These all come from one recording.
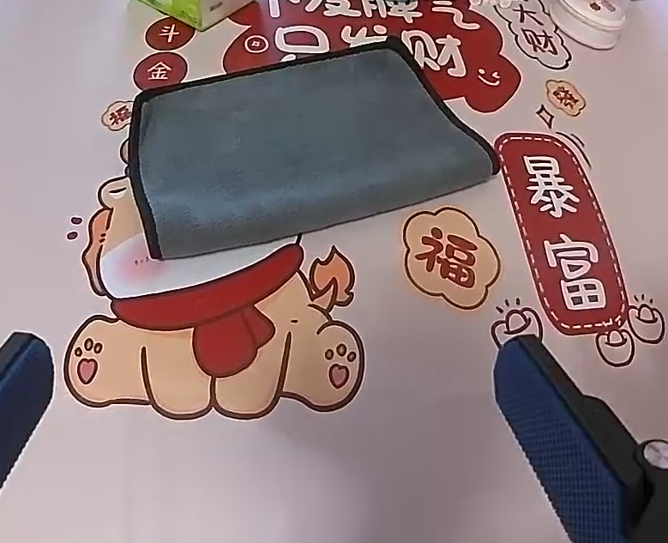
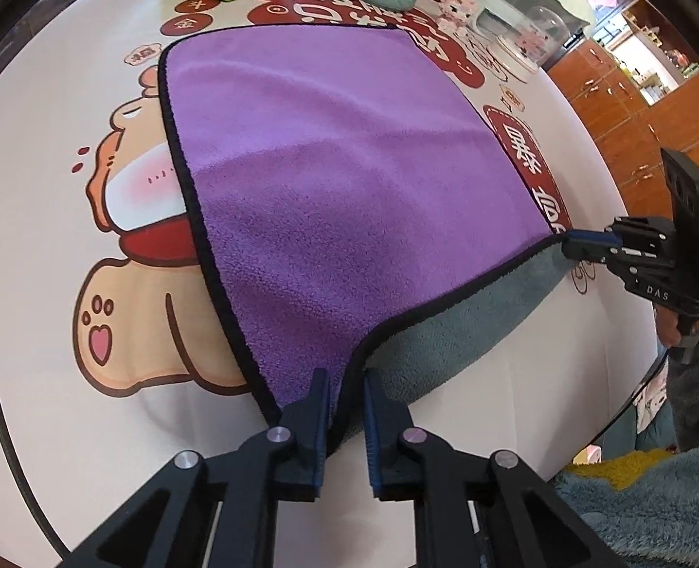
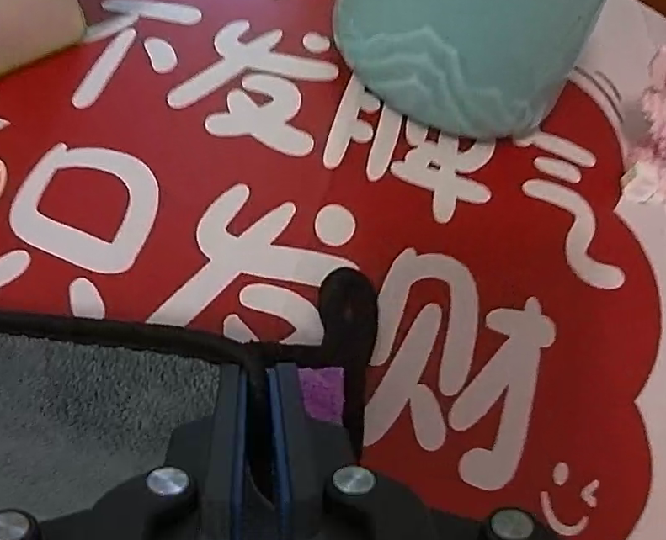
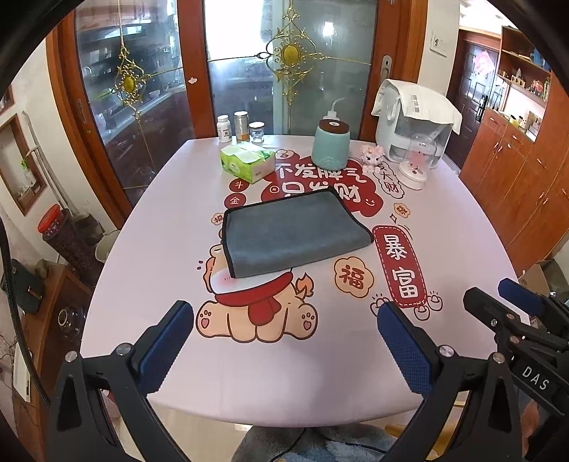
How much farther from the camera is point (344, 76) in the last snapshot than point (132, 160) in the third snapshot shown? 47.0 centimeters
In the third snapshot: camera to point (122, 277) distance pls 16.5 centimeters
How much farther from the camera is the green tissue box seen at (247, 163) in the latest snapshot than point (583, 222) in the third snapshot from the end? 23.8 centimeters
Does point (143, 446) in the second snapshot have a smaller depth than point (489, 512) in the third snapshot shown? Yes
